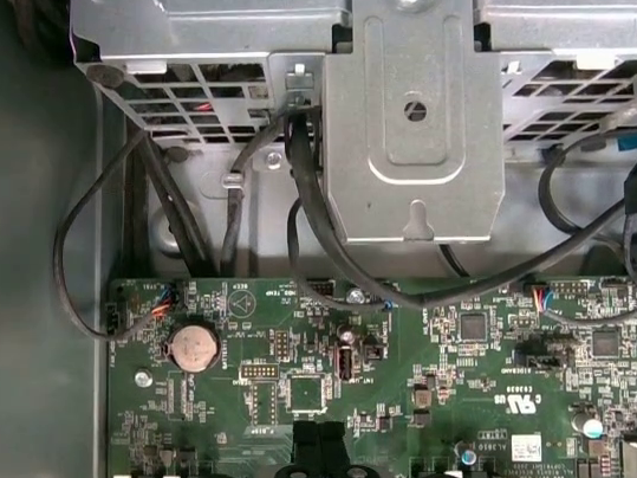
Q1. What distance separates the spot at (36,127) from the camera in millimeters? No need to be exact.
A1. roughly 155 millimeters

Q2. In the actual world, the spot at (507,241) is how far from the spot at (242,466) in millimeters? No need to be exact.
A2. roughly 159 millimeters

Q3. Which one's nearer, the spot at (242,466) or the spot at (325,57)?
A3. the spot at (325,57)

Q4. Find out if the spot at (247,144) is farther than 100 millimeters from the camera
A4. yes

